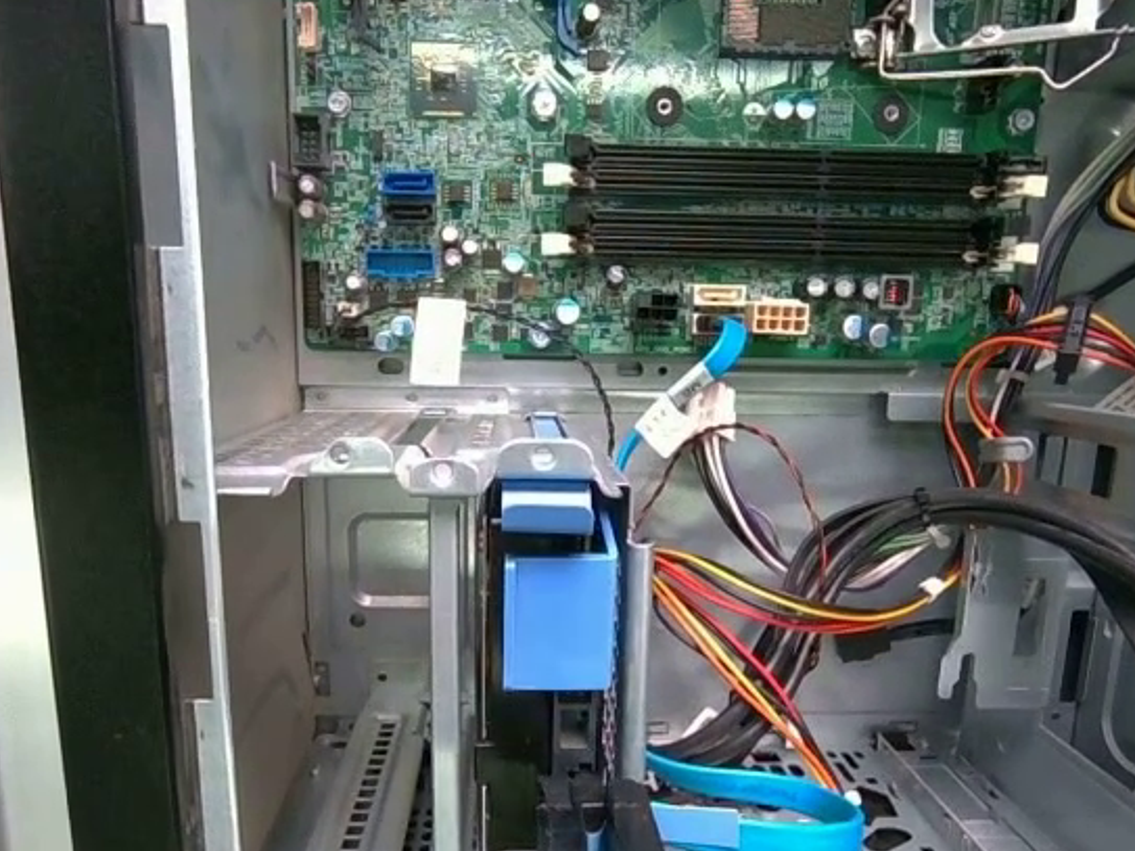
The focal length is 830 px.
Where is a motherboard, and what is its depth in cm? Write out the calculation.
Position in the image: (621, 168)
Edge pixels: (295, 173), (1039, 173)
Span in the image = 1039 - 295 = 744 px
Actual span ≈ 23.6 cm
Distance = focal length · actual span / span in the image = 830 · 23.6 / 744 = 26.3 cm
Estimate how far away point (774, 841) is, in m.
0.16
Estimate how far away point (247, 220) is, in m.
0.23
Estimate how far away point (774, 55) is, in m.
0.26
